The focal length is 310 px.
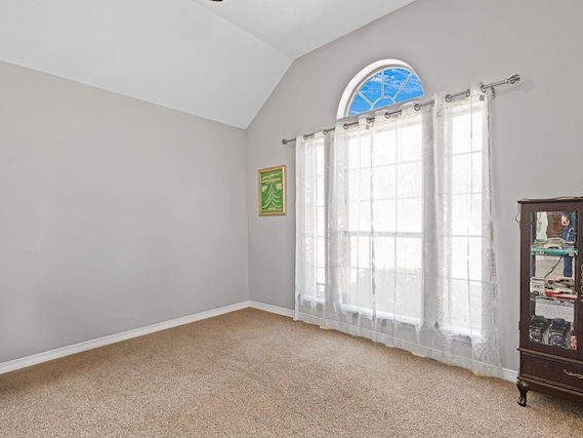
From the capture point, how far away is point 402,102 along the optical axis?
288cm

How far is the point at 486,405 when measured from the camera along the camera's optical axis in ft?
6.34

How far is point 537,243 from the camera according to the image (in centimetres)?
188

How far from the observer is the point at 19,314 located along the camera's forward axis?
8.90 ft

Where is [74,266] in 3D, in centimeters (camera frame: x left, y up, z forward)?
(203, -44, 298)

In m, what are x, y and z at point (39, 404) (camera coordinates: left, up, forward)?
(1.69, -1.24, 2.14)

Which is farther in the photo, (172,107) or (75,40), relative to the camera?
(172,107)

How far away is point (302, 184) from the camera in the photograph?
362cm

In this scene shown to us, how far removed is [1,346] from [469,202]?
396 cm

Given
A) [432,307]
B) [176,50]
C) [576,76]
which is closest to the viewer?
[576,76]

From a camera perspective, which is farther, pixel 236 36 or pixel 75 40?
pixel 236 36

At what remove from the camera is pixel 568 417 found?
69.1 inches

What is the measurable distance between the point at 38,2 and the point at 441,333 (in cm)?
412

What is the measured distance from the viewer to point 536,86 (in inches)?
82.6

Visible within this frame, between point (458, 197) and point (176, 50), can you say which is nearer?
point (458, 197)

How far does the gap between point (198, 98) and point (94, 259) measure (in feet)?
6.87

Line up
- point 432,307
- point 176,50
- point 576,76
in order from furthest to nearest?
point 176,50
point 432,307
point 576,76

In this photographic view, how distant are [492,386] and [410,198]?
154 centimetres

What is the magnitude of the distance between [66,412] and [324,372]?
5.75 ft

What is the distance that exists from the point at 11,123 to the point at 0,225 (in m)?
0.85

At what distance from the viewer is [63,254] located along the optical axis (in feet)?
9.58

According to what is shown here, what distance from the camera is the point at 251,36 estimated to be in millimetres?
3316

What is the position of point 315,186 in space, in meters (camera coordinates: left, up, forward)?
(-0.27, 0.37, 3.51)
